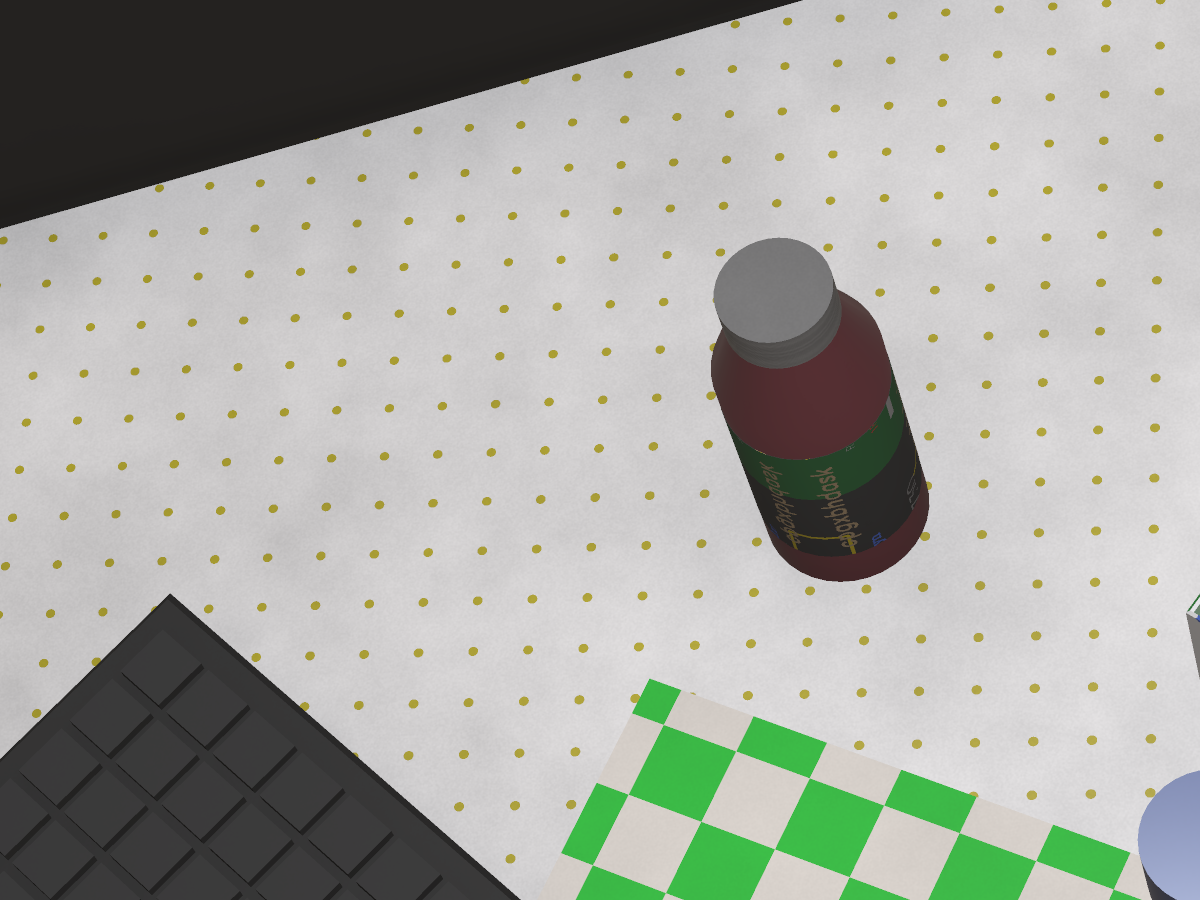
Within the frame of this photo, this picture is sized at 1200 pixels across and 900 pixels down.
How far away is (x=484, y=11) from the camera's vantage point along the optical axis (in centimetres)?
123.5

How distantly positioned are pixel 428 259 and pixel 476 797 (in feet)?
0.55

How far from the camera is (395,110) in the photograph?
131.0 centimetres

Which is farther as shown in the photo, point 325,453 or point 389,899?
point 325,453

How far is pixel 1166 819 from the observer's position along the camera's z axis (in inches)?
35.85

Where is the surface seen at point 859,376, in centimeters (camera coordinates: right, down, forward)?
(6.5, -1.8, 114.1)

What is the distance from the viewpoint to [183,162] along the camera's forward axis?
1.31m

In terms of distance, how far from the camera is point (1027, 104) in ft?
4.17

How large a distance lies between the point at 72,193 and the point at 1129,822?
14.30 inches

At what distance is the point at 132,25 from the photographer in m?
1.17

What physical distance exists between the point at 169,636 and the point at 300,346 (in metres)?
0.10

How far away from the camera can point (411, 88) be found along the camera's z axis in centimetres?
129.2

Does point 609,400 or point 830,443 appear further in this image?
point 609,400

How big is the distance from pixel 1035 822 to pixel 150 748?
0.24 meters

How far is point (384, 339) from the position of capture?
4.196 feet

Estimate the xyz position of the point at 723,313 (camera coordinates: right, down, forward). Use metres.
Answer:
(0.030, -0.034, 1.123)
